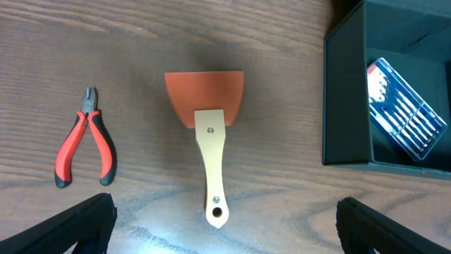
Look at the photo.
Required end-effector translation to the box at (397,30)? Use a full sentence. -> The move that takes the tool tip to the box at (397,30), in its own frame, is 21.7 centimetres right, 5.6 centimetres up and 24.4 centimetres forward.
On which side, left or right, of the fingers is the pliers at (88,112)? Use a full sentence. -> Relative to the end effector, the pliers at (88,112) falls on the left.
Is the gripper lined up with the orange-bladed scraper at (206,92) to within 5 centimetres? (yes/no) -> Yes
From the fingertips, how far forward (along the gripper axis) is the orange-bladed scraper at (206,92)? Use a full sentence. -> Along the gripper's pointing direction, the orange-bladed scraper at (206,92) lies ahead of the fingertips by 19.3 centimetres.
